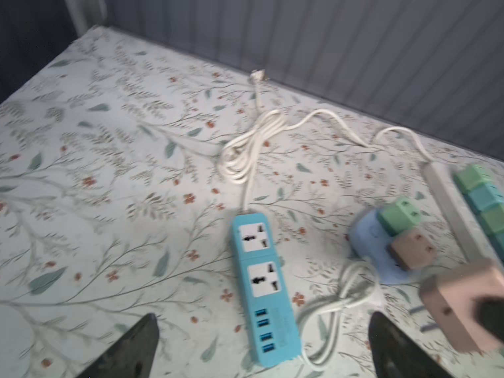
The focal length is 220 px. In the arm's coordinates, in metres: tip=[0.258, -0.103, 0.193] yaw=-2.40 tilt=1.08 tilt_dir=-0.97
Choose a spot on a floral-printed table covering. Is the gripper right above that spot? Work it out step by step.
Floral-printed table covering: pixel (91, 205)
Spot straight below the gripper: (217, 349)
Offset right in the image ≈ -0.173 m
Offset up in the image ≈ 0.142 m
Image right, in the arm's axes = (cos(yaw), sin(yaw)) = (cos(-2.40), sin(-2.40)) = (-0.737, -0.675)
Image up, in the arm's axes = (-sin(yaw), cos(yaw)) = (0.675, -0.737)
Move = offset right * image right + offset up * image up = -0.173 * (-0.737, -0.675) + 0.142 * (0.675, -0.737) = (0.223, 0.012) m
Goal = tip + move = (0.258, -0.103) + (0.223, 0.012) = (0.481, -0.091) m
Length of the move = sqrt(0.223^2 + 0.012^2) = 0.223 m
Lined up (within 0.02 m)? 0.223 >= 0.02, so no
